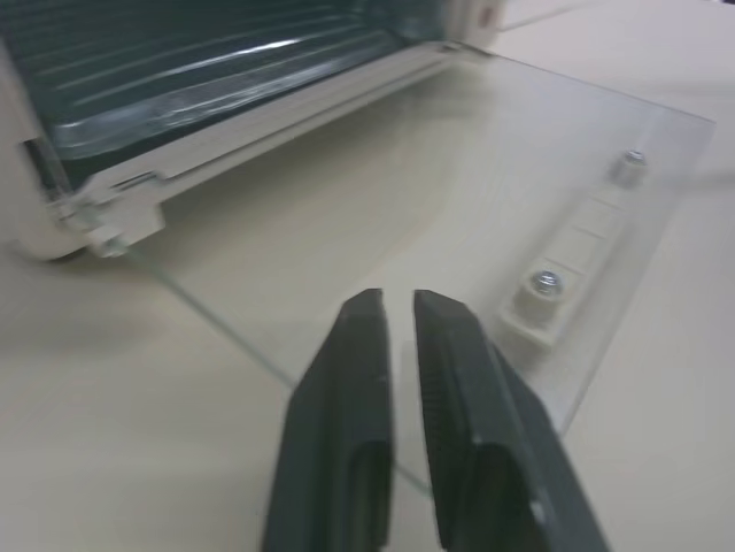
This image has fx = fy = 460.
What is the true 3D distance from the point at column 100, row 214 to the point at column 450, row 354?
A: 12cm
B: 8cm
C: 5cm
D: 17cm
A
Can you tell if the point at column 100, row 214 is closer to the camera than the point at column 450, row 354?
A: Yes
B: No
B
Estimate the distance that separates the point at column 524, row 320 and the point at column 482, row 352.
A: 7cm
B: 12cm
A
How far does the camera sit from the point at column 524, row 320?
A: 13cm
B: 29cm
A
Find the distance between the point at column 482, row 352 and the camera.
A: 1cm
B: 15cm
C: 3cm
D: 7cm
D
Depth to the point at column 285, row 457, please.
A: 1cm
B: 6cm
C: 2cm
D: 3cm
B
